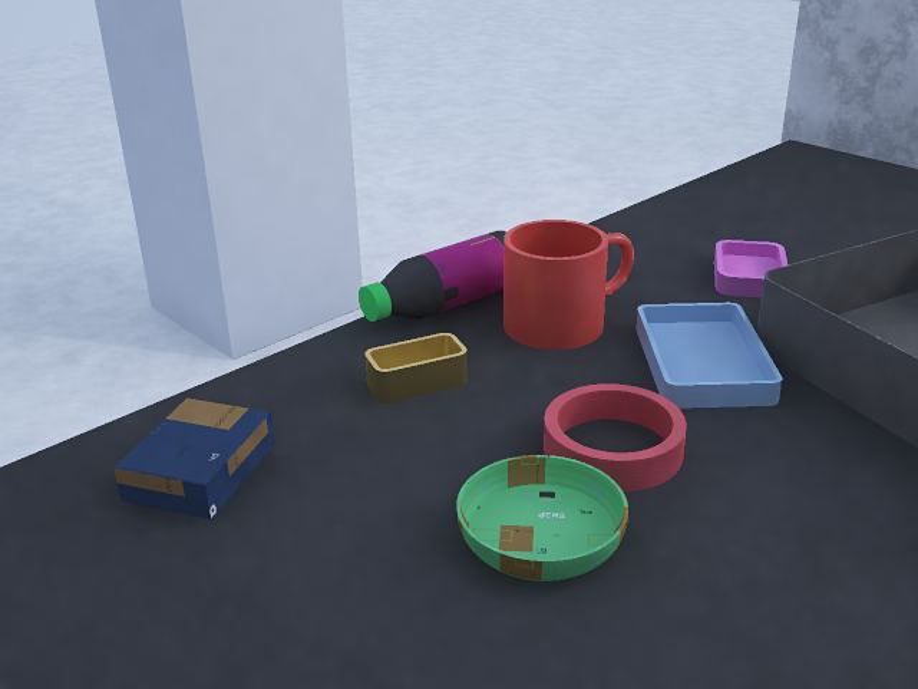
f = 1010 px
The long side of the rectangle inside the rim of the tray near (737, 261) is 73 mm.
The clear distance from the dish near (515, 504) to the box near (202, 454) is 147 mm.
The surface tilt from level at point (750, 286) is 89°.
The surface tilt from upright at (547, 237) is 0°.
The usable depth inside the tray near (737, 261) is 13 mm.
